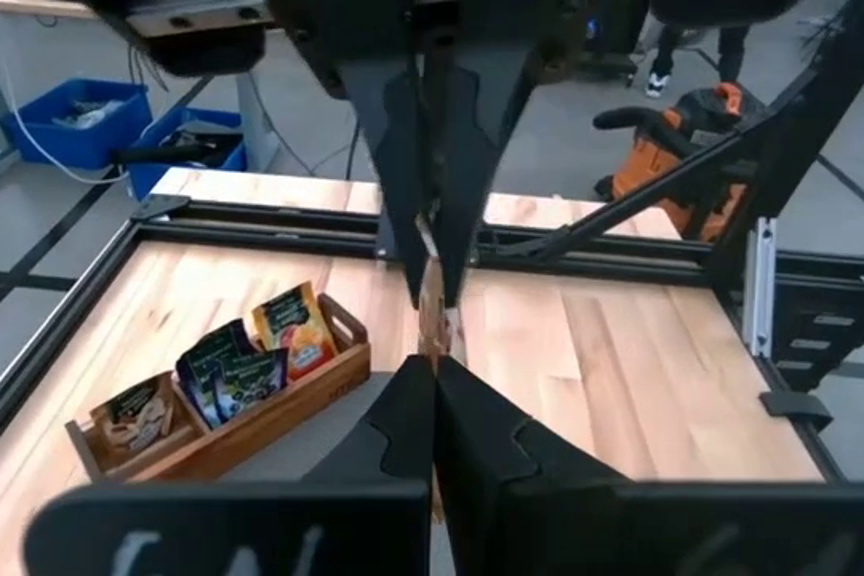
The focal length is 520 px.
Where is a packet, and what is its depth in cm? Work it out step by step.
Pixel: (287, 317)
Edge pixels: (266, 347), (323, 320)
Span in pixels = √((323 − 266)² + (347 − 320)²) = 63 px
Actual span ≈ 5.9 cm
Depth = focal length × actual span ÷ span in pixels = 520 × 5.9 ÷ 63 = 48.7 cm
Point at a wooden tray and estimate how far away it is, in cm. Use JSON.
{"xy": [197, 453], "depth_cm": 39.4}
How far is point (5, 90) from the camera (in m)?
2.443
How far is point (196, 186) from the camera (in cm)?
75.2
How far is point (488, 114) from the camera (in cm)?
11.4
